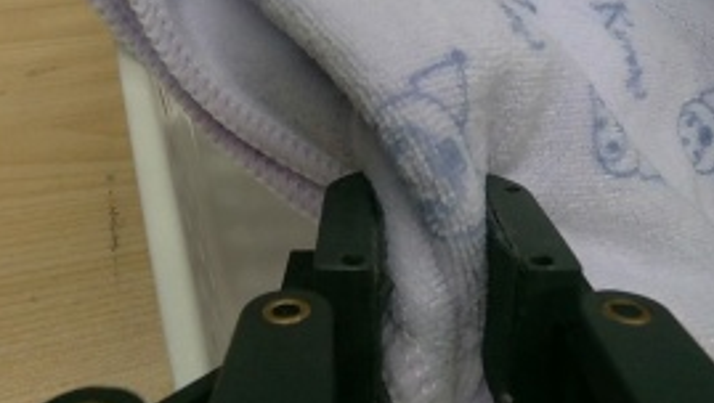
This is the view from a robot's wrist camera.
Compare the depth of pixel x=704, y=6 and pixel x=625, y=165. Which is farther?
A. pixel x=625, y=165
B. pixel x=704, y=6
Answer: B
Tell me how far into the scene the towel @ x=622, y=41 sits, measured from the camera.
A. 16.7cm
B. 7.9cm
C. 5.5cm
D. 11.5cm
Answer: A
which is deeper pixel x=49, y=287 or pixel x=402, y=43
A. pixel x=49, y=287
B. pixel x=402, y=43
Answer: A
